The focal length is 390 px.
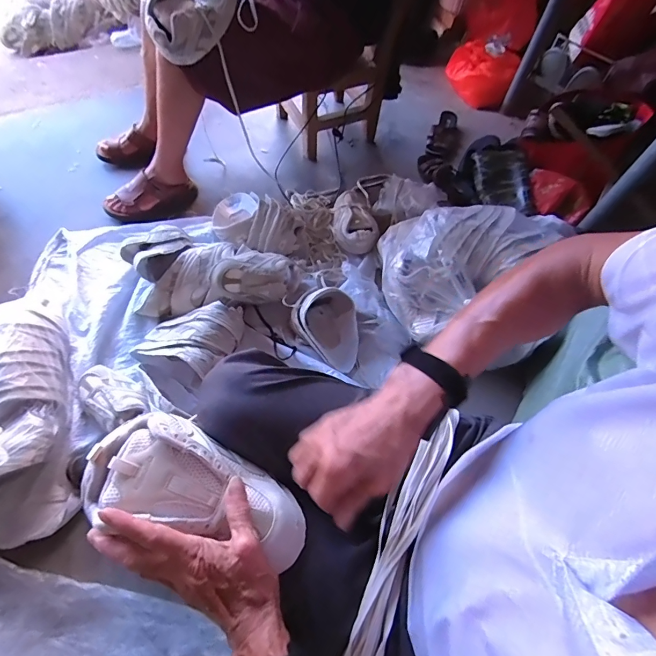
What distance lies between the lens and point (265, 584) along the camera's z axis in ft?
1.147

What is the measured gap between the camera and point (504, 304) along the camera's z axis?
14.17 inches

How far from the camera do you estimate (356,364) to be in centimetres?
103.4

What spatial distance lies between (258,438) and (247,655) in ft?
0.611

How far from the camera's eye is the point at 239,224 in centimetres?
109.4

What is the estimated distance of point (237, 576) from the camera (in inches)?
13.48

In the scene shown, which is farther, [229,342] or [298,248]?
[298,248]

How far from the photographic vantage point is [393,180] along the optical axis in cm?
133.0

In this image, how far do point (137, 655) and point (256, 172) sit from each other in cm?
130.2

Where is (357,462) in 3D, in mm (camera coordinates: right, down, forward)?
(26, 117, 342)

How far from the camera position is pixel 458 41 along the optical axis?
5.724 ft

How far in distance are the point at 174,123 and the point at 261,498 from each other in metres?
1.018

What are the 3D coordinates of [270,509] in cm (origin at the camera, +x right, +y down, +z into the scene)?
(-5.7, 18.1, 39.4)

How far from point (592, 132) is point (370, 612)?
1415 mm

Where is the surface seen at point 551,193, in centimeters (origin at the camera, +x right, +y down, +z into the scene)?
(71.2, -42.9, 125.9)

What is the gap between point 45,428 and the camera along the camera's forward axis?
80.1 centimetres

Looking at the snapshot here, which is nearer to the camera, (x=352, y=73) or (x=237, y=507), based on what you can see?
(x=237, y=507)

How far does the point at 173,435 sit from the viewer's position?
39.1 centimetres

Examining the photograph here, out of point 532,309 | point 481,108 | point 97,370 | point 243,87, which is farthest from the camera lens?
point 481,108

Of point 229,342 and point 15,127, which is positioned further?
point 15,127

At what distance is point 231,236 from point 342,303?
37.2 centimetres

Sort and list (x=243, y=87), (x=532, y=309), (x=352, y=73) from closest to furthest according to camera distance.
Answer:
1. (x=532, y=309)
2. (x=243, y=87)
3. (x=352, y=73)

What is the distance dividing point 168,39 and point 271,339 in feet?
2.304
